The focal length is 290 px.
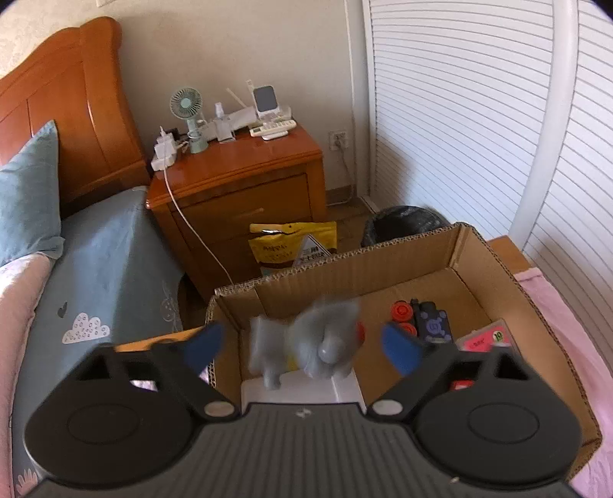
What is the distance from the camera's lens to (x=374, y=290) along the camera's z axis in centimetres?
27.6

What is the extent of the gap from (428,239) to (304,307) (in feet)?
0.43

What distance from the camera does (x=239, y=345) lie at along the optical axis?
25.2 centimetres

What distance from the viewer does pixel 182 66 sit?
725mm

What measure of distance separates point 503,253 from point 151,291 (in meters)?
0.68

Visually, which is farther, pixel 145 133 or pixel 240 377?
pixel 145 133

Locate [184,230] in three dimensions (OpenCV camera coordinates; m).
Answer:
(-0.321, -0.072, 0.717)

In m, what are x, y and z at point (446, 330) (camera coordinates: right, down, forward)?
(0.116, 0.059, 0.207)

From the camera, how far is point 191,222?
2.324ft

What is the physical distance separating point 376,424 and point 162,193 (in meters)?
0.72

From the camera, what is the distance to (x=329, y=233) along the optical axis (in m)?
0.82

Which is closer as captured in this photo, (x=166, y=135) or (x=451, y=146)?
(x=451, y=146)

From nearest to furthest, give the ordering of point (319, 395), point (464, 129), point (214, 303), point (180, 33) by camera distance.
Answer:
point (319, 395) < point (214, 303) < point (464, 129) < point (180, 33)

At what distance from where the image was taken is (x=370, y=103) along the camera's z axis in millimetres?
974

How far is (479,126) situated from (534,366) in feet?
1.86

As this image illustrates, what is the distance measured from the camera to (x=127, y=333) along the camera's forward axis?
44.7 centimetres

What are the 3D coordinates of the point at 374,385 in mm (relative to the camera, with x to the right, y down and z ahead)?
(58, 105, 213)

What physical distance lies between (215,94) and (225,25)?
25.9cm

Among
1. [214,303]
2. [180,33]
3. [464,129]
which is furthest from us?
[180,33]

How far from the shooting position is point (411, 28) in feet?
1.85

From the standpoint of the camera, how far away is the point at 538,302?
24.4 cm

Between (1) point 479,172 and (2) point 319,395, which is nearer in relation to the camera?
(2) point 319,395

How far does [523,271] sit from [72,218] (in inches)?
43.68
